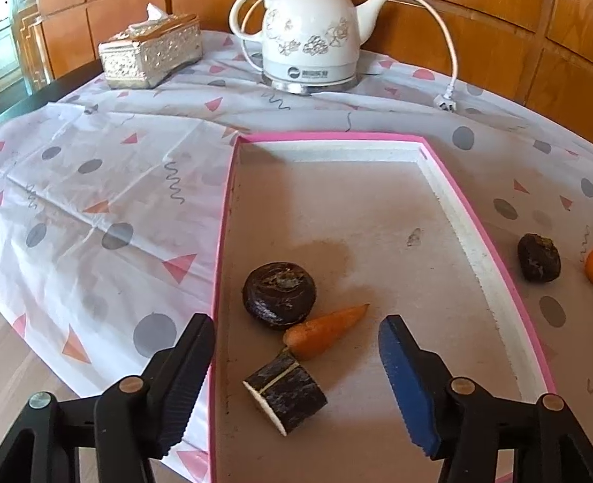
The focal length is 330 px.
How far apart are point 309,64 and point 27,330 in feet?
1.471

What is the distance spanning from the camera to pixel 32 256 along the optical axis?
22.5 cm

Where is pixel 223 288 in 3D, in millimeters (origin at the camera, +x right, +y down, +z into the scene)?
(-43, 28, 192)

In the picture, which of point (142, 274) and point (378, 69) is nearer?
point (142, 274)

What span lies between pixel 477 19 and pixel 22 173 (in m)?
0.703

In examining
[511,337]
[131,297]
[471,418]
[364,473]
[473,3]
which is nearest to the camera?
[471,418]

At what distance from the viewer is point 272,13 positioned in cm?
37.7

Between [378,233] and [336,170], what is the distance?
83 mm

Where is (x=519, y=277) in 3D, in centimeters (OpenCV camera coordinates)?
(18.4, 3.1, 22.5)

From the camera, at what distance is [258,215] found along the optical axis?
10.16 inches

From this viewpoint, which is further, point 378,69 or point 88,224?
point 378,69

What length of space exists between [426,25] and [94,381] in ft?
2.037

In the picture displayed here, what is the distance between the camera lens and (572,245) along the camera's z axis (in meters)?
0.257

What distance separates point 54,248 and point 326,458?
0.865 ft

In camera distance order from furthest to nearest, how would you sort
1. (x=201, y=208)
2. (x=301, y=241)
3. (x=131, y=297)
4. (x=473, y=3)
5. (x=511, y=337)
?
(x=473, y=3) → (x=201, y=208) → (x=301, y=241) → (x=131, y=297) → (x=511, y=337)

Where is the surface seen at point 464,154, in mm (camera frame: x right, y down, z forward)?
(198, -101, 342)

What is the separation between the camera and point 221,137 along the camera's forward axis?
0.339 metres

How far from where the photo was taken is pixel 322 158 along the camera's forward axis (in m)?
0.309

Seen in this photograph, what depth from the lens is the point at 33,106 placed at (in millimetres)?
470

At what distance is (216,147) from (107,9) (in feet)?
2.498

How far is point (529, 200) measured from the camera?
0.978 ft

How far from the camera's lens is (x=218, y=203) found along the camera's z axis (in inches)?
10.70

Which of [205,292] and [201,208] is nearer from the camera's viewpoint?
[205,292]
